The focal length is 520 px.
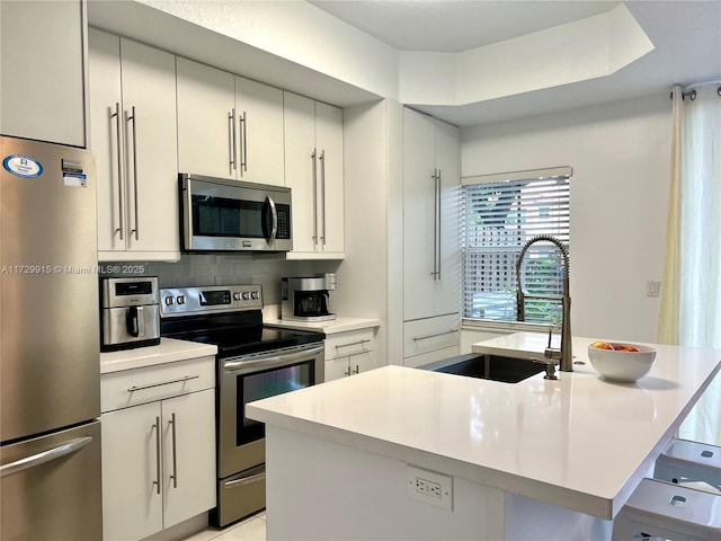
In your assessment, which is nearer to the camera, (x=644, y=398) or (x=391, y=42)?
(x=644, y=398)

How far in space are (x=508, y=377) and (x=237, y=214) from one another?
167cm

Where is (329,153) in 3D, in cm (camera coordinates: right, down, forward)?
(-21, -79, 355)

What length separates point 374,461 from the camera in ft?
4.09

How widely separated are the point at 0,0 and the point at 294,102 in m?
1.78

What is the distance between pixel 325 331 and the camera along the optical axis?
306 cm

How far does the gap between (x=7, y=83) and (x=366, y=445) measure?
160cm

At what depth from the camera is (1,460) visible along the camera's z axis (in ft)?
5.41

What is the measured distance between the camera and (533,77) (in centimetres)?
335

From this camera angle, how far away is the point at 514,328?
4.08m

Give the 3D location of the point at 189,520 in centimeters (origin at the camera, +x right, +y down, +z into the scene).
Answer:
(-81, 119, 249)

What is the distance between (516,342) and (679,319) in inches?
53.7

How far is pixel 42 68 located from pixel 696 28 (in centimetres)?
272

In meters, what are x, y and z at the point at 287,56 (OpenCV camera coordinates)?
(-0.38, -1.12, 2.74)

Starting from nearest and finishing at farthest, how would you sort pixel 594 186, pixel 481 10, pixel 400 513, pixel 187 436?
pixel 400 513
pixel 187 436
pixel 481 10
pixel 594 186

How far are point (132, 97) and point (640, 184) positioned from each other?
3.13 meters

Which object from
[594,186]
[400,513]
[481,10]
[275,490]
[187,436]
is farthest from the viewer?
[594,186]

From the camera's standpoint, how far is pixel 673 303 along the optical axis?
10.5ft

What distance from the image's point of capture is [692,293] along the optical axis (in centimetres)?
322

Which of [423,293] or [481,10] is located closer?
[481,10]

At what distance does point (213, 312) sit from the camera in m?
3.08

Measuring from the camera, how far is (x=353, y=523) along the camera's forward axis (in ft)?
4.25

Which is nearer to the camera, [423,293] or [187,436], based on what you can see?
[187,436]
